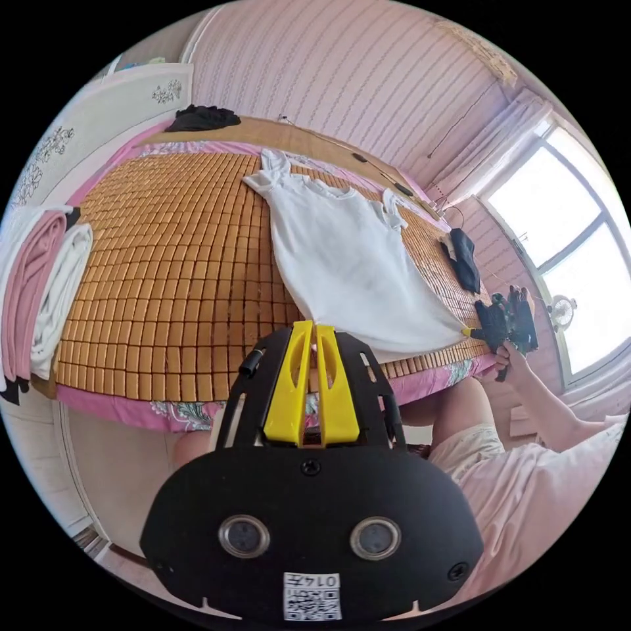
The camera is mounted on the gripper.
The surface at x=415, y=416 lies at roughly 63.3 cm from the camera.
Comparing how far the surface at x=173, y=407 and the surface at x=167, y=248 are from the camera, the nearer is the surface at x=173, y=407.
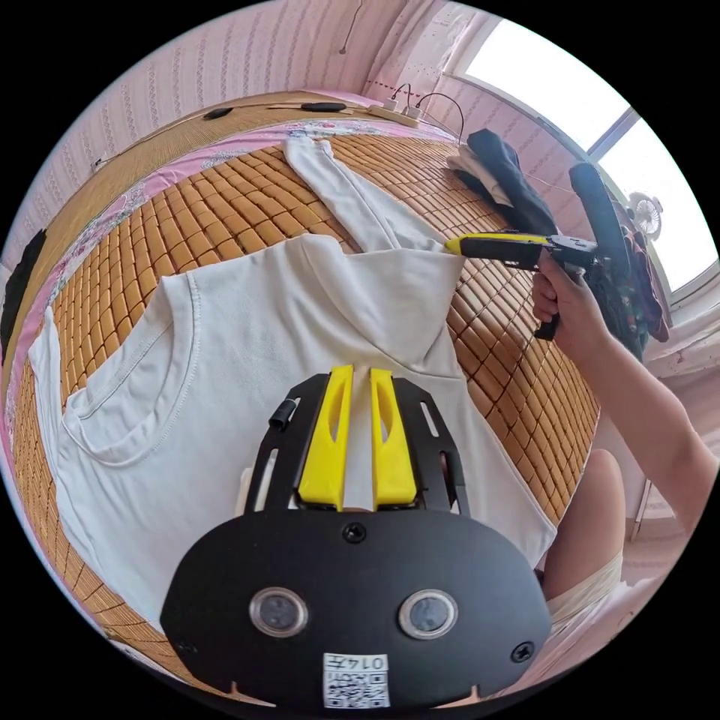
The surface at x=369, y=341 lies at roughly 17.7 cm from the camera.
Comparing how far the surface at x=248, y=304 and the surface at x=500, y=416 are from the camera, the nearer is the surface at x=248, y=304.
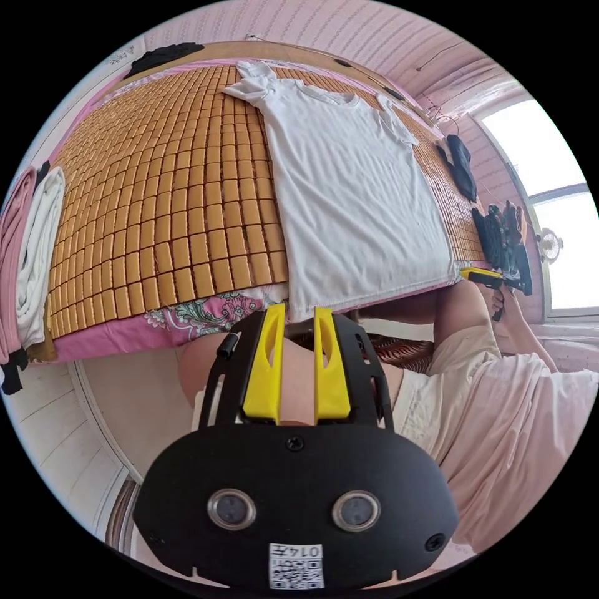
The surface at x=228, y=208 lies at roughly 22.2 cm from the camera.
Comparing how far the surface at x=229, y=377 and the surface at x=238, y=193 are from the camera, the nearer is the surface at x=229, y=377.
